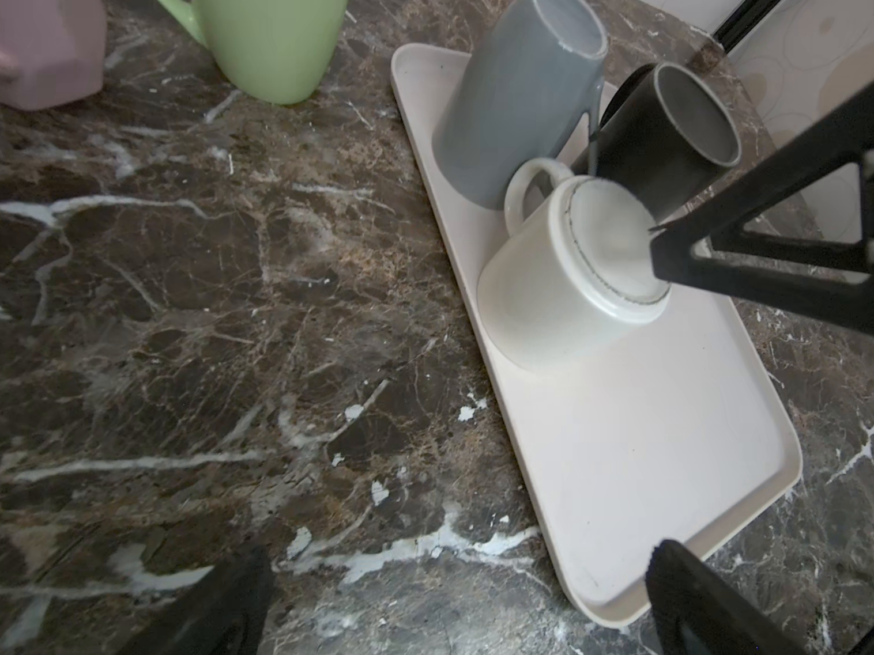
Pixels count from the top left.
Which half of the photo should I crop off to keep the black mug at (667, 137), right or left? left
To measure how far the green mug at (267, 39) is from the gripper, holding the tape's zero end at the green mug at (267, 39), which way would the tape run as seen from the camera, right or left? right
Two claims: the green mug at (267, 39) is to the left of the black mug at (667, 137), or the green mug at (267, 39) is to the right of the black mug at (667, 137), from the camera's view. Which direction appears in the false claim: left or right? right
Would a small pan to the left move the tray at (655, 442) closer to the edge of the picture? yes
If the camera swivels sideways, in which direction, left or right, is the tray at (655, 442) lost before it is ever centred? left
